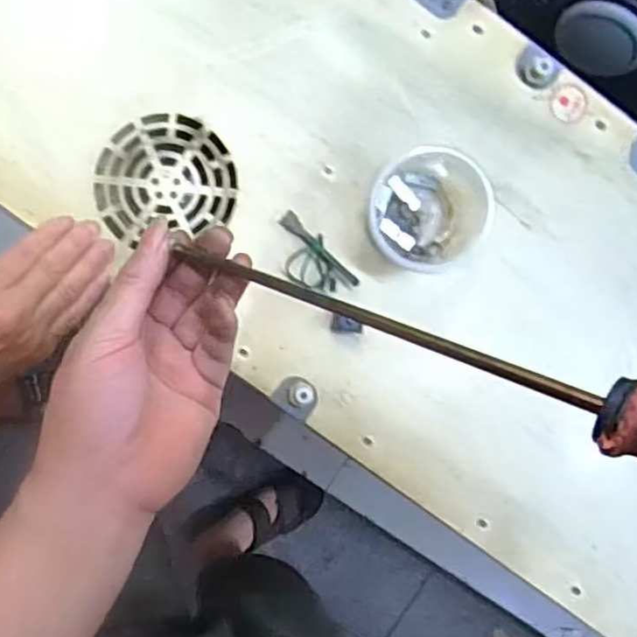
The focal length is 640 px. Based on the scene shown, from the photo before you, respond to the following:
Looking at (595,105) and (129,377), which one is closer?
(129,377)

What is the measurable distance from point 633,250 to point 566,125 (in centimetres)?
10.2

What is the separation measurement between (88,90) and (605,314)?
1.324 feet

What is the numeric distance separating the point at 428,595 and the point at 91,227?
123.1 centimetres

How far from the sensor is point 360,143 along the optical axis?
45.9 cm

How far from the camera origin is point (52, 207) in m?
0.42

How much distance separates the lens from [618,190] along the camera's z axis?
496 mm

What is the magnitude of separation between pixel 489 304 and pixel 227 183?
0.679ft

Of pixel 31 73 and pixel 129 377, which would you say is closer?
pixel 129 377

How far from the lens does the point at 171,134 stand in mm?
439

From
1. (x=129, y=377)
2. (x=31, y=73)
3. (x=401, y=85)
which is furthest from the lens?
(x=401, y=85)

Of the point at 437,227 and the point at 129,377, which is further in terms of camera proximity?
the point at 437,227

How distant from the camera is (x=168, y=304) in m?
0.33

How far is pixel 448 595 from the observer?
1404 millimetres

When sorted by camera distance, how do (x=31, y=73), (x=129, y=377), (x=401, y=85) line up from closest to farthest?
(x=129, y=377)
(x=31, y=73)
(x=401, y=85)

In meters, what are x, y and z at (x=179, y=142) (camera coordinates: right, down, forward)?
(-0.099, -0.123, 0.440)

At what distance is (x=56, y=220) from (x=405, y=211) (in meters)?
0.24

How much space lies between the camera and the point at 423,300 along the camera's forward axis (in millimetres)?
469

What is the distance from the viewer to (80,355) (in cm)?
28.4

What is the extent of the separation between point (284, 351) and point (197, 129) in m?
0.17

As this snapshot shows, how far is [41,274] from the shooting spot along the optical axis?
1.277 feet

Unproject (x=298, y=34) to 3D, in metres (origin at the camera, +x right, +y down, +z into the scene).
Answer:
(-0.017, -0.195, 0.451)

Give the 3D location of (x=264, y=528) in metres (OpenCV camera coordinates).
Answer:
(-0.117, 0.427, 1.291)
